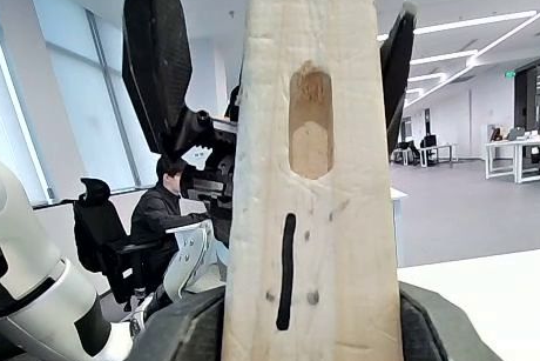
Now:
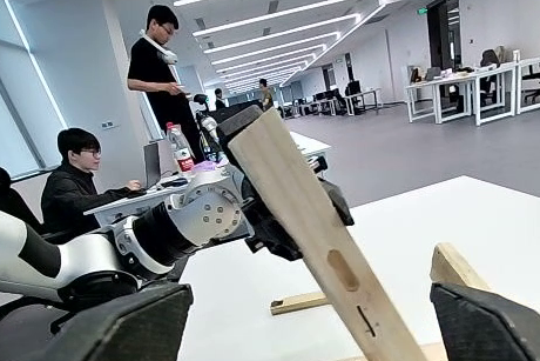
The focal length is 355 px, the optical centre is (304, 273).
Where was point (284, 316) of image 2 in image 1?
out of view
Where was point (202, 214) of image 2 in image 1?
moved
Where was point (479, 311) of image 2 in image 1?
on the gripper
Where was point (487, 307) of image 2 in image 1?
on the gripper
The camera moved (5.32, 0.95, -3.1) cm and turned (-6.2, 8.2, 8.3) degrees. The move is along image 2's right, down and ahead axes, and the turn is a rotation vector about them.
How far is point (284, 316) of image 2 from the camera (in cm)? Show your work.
Same point in image 1: out of view, so can't triangulate
Depth by eye ≈ 50.6 cm
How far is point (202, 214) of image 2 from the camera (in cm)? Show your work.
Same point in image 1: it moved, so can't triangulate
Depth by eye ≈ 35.2 cm
